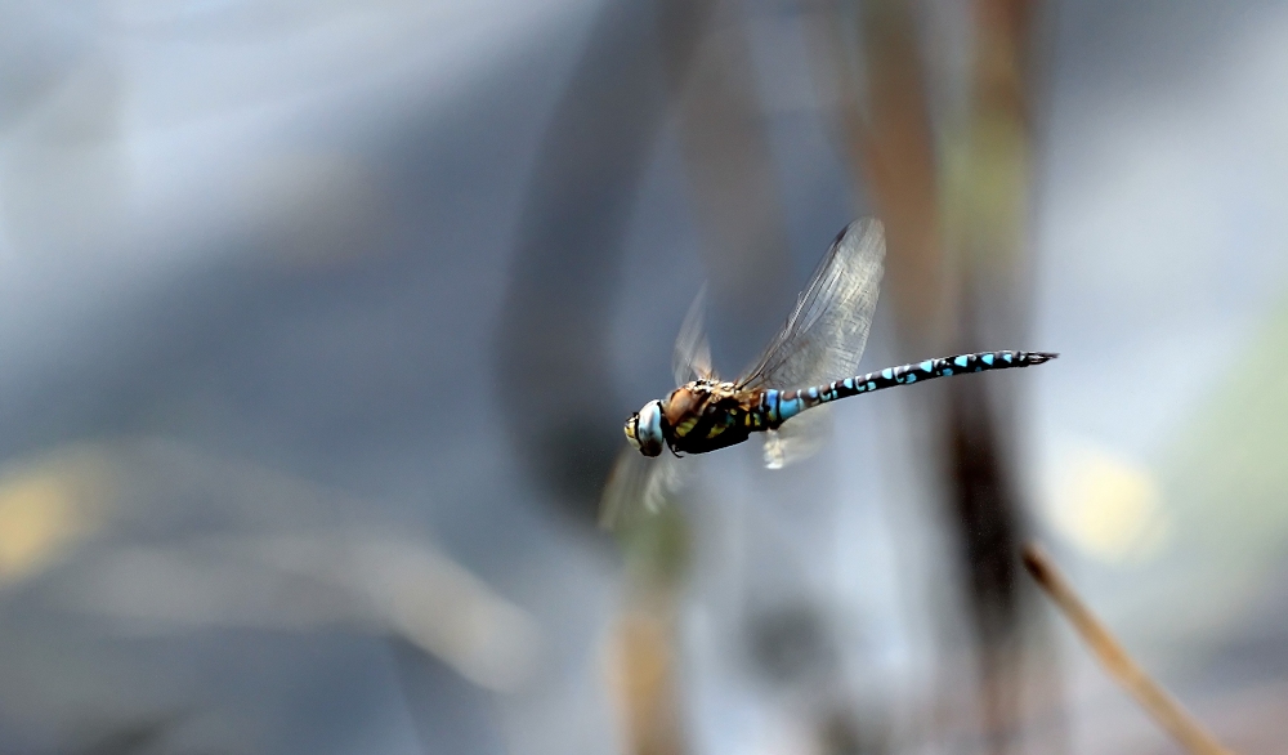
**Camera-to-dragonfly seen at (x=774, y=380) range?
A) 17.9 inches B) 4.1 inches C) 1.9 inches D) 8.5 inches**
D) 8.5 inches

